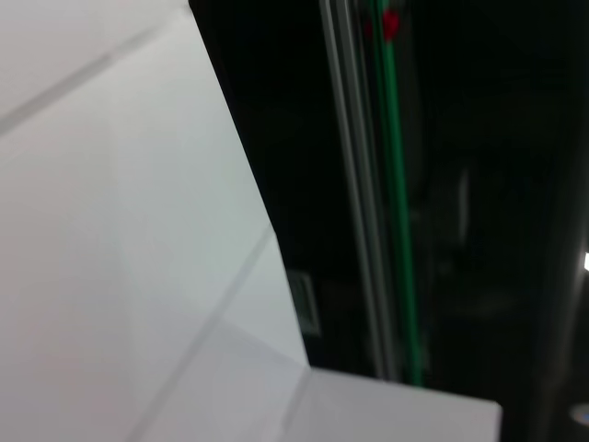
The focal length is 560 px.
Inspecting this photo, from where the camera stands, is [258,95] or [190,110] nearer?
[190,110]

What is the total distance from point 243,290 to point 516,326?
2.057 meters

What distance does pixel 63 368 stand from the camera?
1.713 ft

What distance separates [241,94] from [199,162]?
1.517m

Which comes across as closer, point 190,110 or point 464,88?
point 190,110

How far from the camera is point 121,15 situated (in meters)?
0.631

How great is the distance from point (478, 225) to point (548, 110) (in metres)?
0.556

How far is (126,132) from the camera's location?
2.044ft

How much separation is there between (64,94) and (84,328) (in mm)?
228

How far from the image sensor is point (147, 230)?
646mm

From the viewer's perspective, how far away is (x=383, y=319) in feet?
8.109

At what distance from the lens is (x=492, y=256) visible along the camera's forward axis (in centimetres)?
242.5

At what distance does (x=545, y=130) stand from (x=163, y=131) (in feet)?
5.822

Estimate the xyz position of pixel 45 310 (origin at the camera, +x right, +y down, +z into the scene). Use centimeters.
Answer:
(-21.8, 7.8, 50.9)

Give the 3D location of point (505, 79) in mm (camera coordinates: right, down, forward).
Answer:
(779, -518, 2032)

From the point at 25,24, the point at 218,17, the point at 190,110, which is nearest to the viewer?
the point at 25,24

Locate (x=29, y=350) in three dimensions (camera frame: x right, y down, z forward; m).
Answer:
(-0.226, 0.111, 0.494)

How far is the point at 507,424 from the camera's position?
283.9 cm

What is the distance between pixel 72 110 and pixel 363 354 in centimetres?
229.0

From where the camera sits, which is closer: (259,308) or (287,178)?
(259,308)

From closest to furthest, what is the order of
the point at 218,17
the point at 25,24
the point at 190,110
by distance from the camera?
the point at 25,24, the point at 190,110, the point at 218,17

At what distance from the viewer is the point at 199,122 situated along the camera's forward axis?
2.482 feet

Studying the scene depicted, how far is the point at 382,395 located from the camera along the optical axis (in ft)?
3.143
